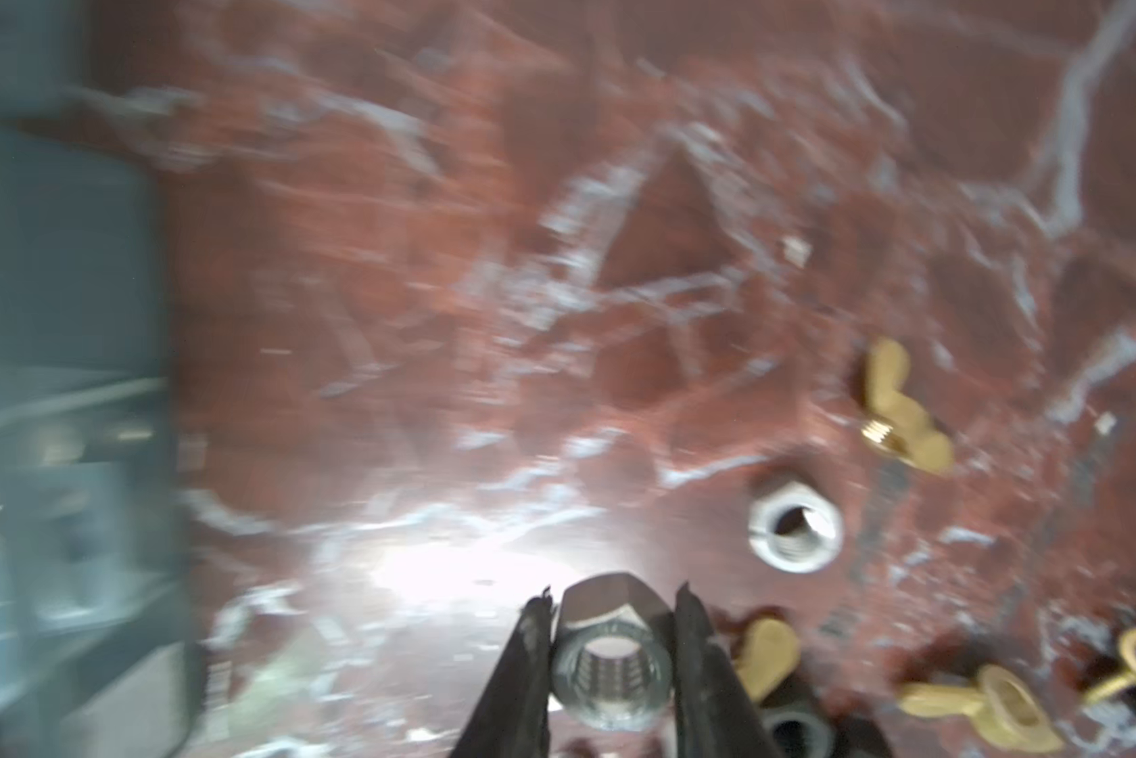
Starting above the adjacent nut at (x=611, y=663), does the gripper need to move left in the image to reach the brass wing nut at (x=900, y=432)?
no
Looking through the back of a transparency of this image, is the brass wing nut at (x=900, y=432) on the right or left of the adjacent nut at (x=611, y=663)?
left
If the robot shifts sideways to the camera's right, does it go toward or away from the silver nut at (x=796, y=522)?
toward
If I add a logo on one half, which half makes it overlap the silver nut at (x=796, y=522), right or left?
right
